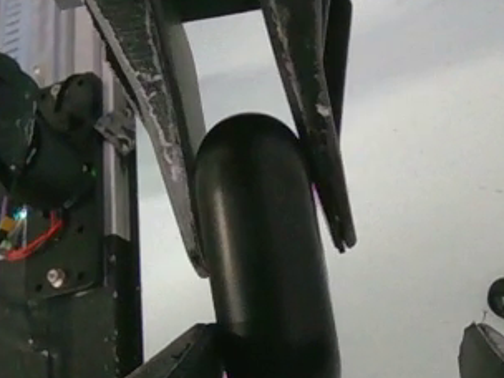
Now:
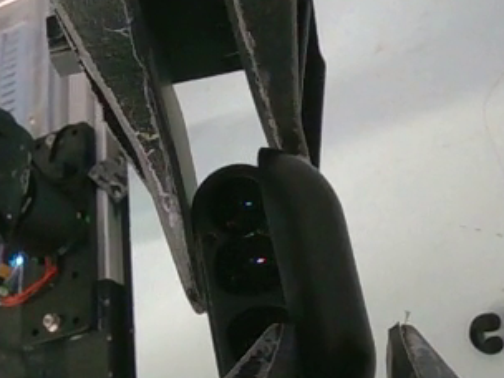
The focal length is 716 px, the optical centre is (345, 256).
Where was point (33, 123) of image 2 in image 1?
[38, 73]
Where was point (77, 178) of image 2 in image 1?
[83, 130]
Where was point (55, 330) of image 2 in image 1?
[60, 286]
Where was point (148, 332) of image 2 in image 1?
[155, 289]
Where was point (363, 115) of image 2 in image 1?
[383, 70]
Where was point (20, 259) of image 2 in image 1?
[24, 212]
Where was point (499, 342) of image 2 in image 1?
out of view
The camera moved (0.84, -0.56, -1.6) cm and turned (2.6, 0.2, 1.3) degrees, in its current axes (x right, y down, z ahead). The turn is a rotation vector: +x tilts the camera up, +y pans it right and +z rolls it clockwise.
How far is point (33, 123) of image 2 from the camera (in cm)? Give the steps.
Same point in image 1: (38, 73)
Lens distortion: small
Without the rotation = (38, 73) rotated by (-2.6, -0.2, -1.3) degrees = (35, 114)
Disparity in y = 114 - 123 = -9 px, too small to triangulate
Depth ~ 67.7 cm
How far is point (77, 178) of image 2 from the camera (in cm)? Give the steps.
Same point in image 1: (83, 130)
Lens distortion: small
Without the rotation = (83, 130) rotated by (-2.6, -0.2, -1.3) degrees = (80, 169)
Disparity in y = 169 - 178 = -9 px, too small to triangulate
Depth ~ 61.0 cm
